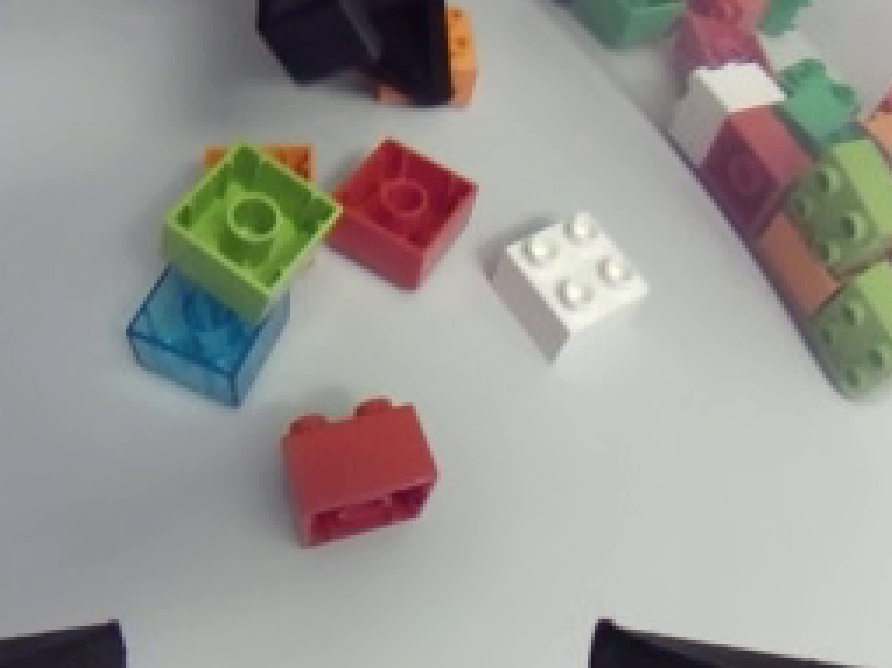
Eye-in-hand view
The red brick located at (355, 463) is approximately 33 millimetres in width.
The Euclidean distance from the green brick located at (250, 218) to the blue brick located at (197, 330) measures 31 millimetres.
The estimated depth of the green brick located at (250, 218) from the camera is 191 millimetres.
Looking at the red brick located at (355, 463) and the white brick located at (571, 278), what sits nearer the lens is the red brick.
